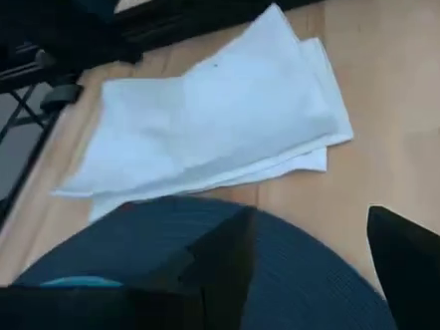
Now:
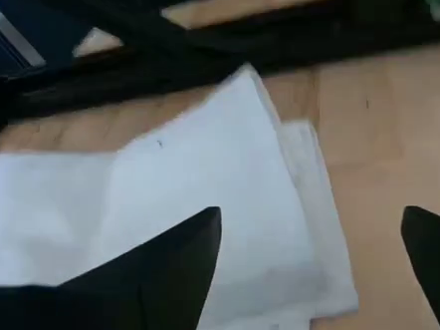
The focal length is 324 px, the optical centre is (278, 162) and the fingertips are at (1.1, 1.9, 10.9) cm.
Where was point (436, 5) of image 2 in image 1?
out of view
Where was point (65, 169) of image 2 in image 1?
[152, 89]
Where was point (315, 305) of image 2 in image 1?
[328, 138]
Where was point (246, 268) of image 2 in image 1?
[284, 124]
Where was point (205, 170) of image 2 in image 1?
[252, 77]
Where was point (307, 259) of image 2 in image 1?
[324, 111]
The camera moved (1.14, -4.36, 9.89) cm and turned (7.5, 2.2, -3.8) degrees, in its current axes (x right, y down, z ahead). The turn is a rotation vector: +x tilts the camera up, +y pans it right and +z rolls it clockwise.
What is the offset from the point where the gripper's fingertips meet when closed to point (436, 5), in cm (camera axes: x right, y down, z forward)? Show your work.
In image 1: out of view, so can't triangulate
Depth ≈ 21.7 cm
Right of the camera = (x - centre x) × depth / focal length = (436 - 278) × 21.7 / 324 = 10.6 cm
Down from the camera = (y - centre y) × depth / focal length = (5 - 162) × 21.7 / 324 = -10.5 cm
From the fingertips = (right, down, depth) - fingertips = (10.6, -10.5, 21.7) - (1.1, 1.9, 10.9) = (9.5, -12.4, 10.8) cm
Between the fingers? no
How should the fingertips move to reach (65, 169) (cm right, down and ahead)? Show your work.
In image 1: (152, 89)
Lens distortion: small
With the camera's turn undone = (152, 89) rotated by (-7.5, -2.2, 3.8) degrees = (144, 123)
Shift in x = 144 - 65 = 79 px
Pixels from centre = 144 - 278 = -134 px
Depth = (focal length × move right - pixels from centre × move ahead) / shift = (324 × 1.14 - (-134) × 9.89) / 79 = (369.36 - (-1325.26)) / 79 = 1694.62 / 79 = 21.5 cm
Right of the camera ≈ -14.4 cm
Down from the camera ≈ 0.5 cm
From the fingertips = (right, down, depth) - fingertips = (-14.4, 0.5, 21.5) - (1.1, 1.9, 10.9) = (-15.5, -1.4, 10.6) cm
Between the fingers? no
